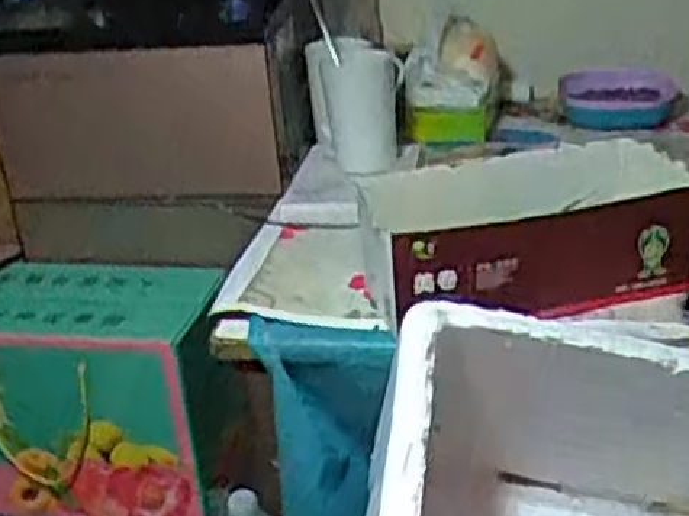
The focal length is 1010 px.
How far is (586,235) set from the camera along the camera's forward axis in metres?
0.77

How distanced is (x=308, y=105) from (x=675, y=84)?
1.460 feet

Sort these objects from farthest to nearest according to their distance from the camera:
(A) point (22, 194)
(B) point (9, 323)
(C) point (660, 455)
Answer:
(A) point (22, 194), (B) point (9, 323), (C) point (660, 455)

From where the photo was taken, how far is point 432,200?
89.1cm

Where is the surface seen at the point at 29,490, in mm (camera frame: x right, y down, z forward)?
(-331, 245, 1069)

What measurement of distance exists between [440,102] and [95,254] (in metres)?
0.42

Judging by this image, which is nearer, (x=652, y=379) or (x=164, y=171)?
(x=652, y=379)

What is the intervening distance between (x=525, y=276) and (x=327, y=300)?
0.17 m

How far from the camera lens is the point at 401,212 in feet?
3.00

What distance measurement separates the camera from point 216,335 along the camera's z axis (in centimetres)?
81.3

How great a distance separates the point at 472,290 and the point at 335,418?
16.2 centimetres

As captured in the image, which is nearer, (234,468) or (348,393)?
(348,393)

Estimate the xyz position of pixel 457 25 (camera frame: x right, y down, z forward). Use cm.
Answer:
(12.1, -24.8, 107.5)

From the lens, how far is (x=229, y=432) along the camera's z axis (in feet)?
3.69

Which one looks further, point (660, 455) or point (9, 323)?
point (9, 323)

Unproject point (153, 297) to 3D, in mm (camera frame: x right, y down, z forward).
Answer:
(-194, 40, 1029)

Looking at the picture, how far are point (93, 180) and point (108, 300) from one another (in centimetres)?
15.7

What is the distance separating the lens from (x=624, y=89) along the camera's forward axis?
119.8cm

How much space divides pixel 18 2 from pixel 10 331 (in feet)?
1.43

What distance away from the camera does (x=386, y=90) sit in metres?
1.05

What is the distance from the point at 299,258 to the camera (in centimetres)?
91.0

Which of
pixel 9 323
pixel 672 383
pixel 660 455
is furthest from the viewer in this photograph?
pixel 9 323

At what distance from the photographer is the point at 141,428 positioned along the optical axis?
1.01 meters
